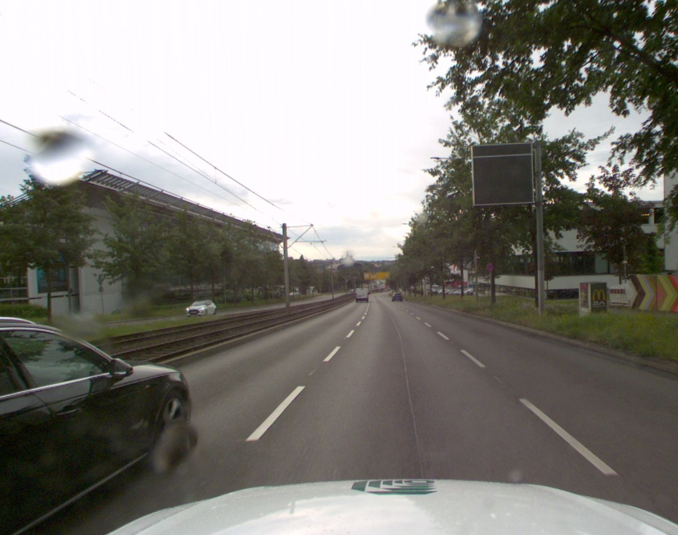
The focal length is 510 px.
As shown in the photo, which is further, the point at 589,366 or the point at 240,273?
the point at 240,273

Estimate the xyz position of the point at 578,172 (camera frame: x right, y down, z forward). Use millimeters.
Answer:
(10655, -4160, 21718)

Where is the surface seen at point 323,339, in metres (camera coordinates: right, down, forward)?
(-0.44, 2.27, 16.05)

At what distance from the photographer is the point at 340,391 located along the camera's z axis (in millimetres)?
7723

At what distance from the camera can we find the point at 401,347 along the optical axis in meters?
13.5

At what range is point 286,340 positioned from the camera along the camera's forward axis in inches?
627

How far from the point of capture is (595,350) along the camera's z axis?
38.2 ft

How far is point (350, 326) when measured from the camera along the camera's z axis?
22.6m

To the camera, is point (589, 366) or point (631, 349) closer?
point (589, 366)

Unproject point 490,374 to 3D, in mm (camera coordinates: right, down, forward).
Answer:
(2740, 1898, 8804)

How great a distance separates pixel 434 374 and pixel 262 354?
493 centimetres

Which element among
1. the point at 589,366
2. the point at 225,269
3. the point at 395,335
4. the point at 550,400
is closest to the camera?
the point at 550,400

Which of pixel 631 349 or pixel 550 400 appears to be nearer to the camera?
pixel 550 400

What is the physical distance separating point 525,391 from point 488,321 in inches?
672

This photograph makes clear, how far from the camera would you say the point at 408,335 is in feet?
56.7

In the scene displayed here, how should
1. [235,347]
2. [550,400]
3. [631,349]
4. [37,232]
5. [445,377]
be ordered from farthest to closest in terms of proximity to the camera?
1. [37,232]
2. [235,347]
3. [631,349]
4. [445,377]
5. [550,400]

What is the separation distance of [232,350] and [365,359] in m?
3.89

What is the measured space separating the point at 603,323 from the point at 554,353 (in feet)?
13.5

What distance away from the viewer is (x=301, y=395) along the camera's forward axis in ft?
24.2

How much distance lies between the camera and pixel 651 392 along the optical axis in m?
6.84

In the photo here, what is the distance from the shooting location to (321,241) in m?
43.1

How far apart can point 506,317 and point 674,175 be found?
12160 mm

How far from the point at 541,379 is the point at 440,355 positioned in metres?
3.63
